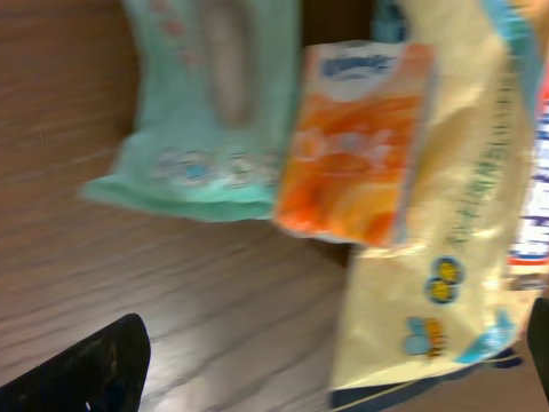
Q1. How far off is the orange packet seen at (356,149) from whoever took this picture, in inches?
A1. 5.0 inches

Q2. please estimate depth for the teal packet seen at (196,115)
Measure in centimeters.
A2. 12.5 centimeters

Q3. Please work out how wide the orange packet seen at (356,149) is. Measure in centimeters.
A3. 4.1 centimeters

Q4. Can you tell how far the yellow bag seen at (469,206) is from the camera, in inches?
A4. 5.3 inches

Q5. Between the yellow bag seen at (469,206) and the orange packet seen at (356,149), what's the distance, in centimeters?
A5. 4.7 centimeters

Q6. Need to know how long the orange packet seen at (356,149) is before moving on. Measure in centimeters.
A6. 6.9 centimeters

